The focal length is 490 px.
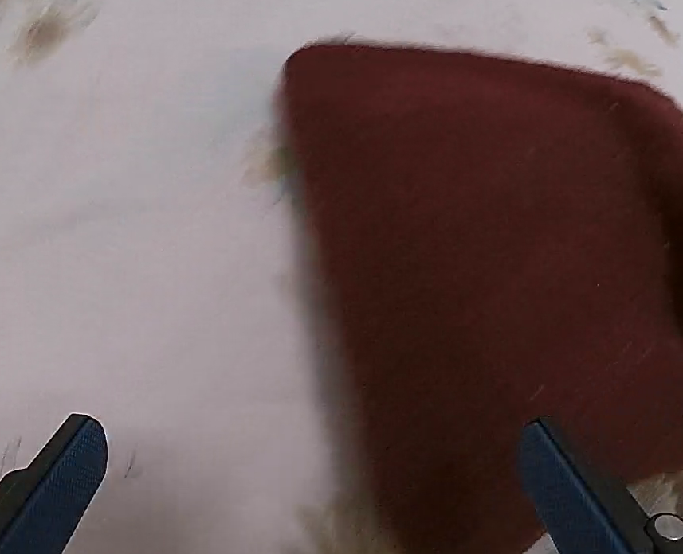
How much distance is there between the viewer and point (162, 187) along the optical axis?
0.763 ft

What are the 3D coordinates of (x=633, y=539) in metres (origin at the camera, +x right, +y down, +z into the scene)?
(0.049, 0.043, 0.062)

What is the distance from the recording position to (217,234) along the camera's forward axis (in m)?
0.231

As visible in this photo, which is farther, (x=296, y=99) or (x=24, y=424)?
(x=296, y=99)

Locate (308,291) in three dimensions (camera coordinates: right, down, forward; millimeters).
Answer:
(-16, 7, 231)

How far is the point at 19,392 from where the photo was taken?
186mm

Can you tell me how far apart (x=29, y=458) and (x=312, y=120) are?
0.211 m

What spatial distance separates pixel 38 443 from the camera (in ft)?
0.595

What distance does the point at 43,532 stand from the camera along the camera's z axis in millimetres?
71

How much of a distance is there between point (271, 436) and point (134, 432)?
0.061m

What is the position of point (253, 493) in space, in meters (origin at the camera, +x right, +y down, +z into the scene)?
(-0.037, 0.094, 0.196)

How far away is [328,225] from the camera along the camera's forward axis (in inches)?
8.58

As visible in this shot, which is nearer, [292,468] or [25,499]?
[25,499]

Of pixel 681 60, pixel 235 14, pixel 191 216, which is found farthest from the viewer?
pixel 681 60

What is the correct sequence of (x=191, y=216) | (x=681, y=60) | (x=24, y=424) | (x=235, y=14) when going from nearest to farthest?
(x=24, y=424), (x=191, y=216), (x=235, y=14), (x=681, y=60)

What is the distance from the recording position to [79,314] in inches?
8.03

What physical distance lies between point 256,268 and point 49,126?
14.6 centimetres

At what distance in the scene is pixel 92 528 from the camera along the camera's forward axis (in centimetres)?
17.4

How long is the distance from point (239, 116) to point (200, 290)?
10.0 cm

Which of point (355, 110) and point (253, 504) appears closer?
point (253, 504)

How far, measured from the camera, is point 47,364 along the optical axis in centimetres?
19.3

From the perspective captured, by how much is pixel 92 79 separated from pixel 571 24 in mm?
381

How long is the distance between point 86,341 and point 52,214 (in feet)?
0.229
